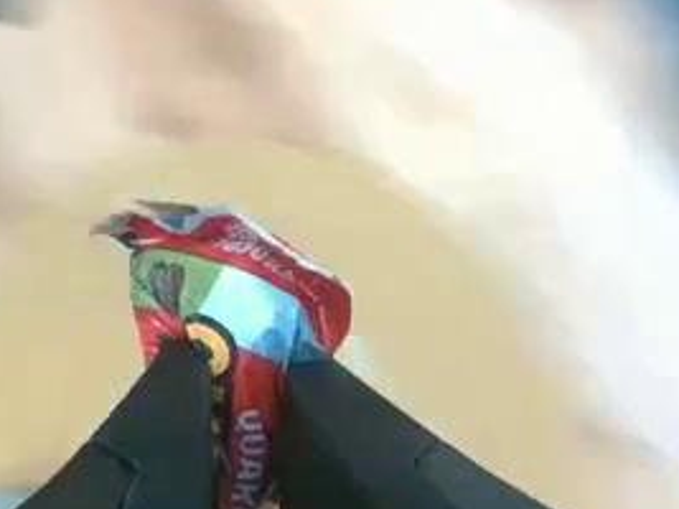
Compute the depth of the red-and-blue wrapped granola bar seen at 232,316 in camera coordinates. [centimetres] 10.3 cm
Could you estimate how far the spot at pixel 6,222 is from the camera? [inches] 18.8 in
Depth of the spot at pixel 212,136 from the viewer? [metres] 0.429 m
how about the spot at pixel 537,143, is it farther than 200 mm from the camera yes
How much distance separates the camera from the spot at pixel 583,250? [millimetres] 342 mm
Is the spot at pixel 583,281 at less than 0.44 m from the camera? yes
